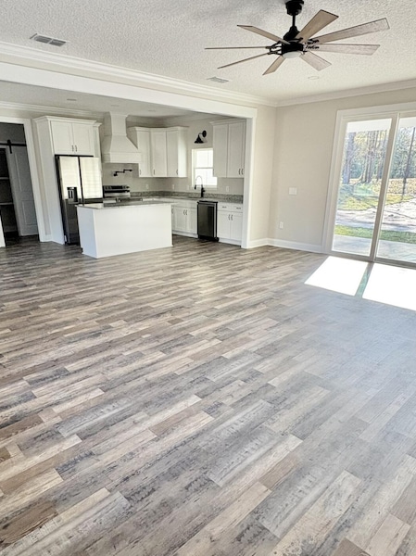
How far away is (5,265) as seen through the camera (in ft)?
17.7

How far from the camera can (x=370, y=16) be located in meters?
2.84

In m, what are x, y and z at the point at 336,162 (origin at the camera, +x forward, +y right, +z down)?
(5.92, 2.31, -2.11)

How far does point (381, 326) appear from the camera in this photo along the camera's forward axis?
3.49m

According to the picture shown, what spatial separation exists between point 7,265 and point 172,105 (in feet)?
12.5

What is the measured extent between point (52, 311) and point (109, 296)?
724mm

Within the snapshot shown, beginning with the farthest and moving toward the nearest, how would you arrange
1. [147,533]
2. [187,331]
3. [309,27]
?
[187,331] > [309,27] > [147,533]

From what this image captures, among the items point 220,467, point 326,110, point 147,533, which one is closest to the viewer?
point 147,533

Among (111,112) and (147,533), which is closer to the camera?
(147,533)

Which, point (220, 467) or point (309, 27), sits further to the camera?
point (309, 27)

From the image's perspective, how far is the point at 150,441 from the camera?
199cm

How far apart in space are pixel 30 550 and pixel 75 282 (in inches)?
143

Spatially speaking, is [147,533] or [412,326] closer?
[147,533]

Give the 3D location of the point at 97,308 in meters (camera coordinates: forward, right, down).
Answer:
(3.82, -1.30, 0.33)

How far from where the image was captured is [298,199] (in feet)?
21.6

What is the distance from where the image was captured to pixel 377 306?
13.1 feet

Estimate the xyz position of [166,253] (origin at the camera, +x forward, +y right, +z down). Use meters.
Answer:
(6.42, -0.84, -0.51)

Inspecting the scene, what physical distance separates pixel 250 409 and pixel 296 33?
114 inches

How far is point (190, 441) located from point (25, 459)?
918mm

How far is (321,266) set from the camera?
5.63 metres

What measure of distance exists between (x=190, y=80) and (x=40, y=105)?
345 centimetres

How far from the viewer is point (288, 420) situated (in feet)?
7.19

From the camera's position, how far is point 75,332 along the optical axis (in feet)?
10.7
